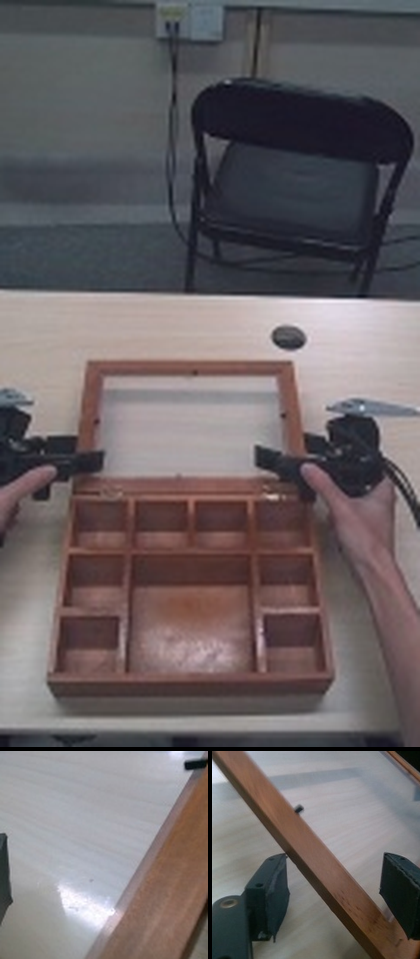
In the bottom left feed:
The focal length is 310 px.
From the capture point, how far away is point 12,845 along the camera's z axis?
7.34 inches

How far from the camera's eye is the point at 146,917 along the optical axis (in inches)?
3.08

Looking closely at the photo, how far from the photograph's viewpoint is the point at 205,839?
0.085 metres

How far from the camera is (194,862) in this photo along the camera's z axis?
0.083 meters

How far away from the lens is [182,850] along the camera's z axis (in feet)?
0.283

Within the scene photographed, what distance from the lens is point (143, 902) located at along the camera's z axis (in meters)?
0.081

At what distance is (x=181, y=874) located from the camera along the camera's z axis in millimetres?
82

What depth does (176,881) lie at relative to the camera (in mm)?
81

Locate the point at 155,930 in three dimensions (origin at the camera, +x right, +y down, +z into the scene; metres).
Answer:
(0.012, 0.018, 0.075)

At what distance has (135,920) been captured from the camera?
0.259ft
